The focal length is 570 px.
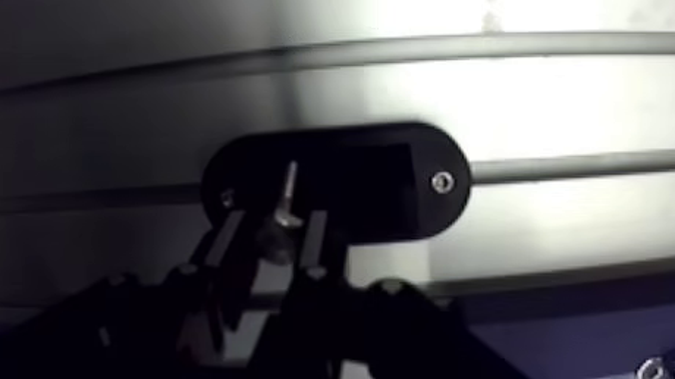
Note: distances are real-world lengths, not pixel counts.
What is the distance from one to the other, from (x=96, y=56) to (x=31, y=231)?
3.59 inches

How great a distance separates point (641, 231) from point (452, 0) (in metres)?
0.127

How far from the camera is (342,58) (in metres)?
0.213

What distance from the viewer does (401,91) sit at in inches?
8.28

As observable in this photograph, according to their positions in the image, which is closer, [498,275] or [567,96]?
[567,96]

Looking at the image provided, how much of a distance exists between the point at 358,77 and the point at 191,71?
0.222ft

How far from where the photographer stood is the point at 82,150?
0.227 metres

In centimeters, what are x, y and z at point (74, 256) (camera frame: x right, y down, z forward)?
(-12.3, 3.1, 24.1)

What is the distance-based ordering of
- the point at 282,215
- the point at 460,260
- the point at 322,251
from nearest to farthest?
the point at 322,251, the point at 282,215, the point at 460,260

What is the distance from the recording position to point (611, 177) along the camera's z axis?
0.700 feet

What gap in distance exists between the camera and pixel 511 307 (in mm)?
209

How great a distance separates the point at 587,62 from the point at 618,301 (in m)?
0.097

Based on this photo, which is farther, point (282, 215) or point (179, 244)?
point (179, 244)

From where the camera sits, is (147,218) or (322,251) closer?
(322,251)

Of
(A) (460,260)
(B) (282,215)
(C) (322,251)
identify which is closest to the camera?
(C) (322,251)

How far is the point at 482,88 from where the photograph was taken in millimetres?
207

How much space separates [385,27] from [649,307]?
0.151 meters

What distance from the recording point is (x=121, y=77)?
221 millimetres

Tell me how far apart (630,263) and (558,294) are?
4.0cm

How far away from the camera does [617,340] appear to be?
8.93 inches

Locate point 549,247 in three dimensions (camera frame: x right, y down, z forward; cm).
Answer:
(8.8, 2.5, 22.3)

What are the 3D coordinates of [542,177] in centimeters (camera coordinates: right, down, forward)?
(8.3, -0.5, 21.9)

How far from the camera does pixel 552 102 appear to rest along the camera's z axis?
0.206 meters
